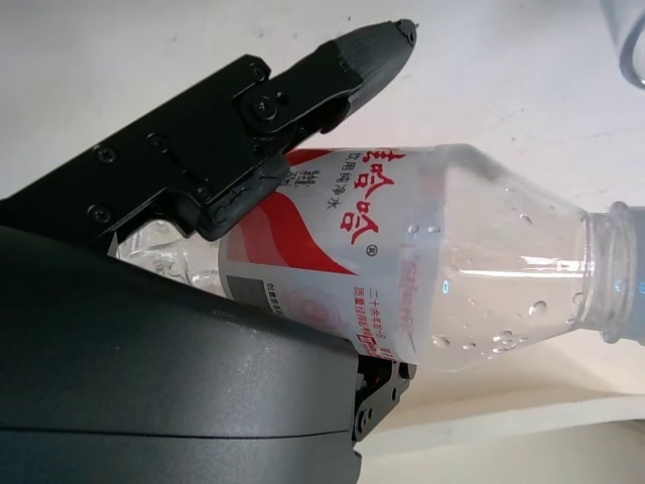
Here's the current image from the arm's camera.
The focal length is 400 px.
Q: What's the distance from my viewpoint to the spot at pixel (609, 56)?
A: 12.1 in.
